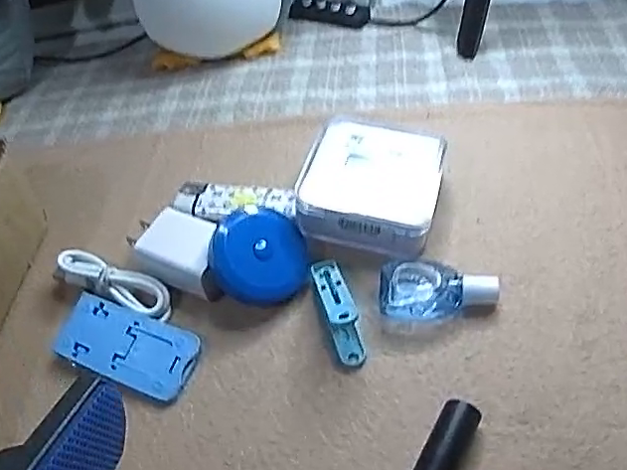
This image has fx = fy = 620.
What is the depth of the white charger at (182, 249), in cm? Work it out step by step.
True size ≈ 3.8 cm
Edge pixels: (169, 286), (195, 217)
Apparent size = sqrt((195 - 169)^2 + (286 - 217)^2) = 74 px
Depth = focal length * true size / apparent size = 620 * 3.8 / 74 = 31.8 cm
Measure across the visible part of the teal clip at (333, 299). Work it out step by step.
True size ≈ 5.4 cm
Edge pixels: (320, 261), (358, 368)
Apparent size = sqrt((358 - 320)^2 + (368 - 261)^2) = 114 px
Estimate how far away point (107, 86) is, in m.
0.46
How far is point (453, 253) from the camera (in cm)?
30.9
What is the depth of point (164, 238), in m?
0.30
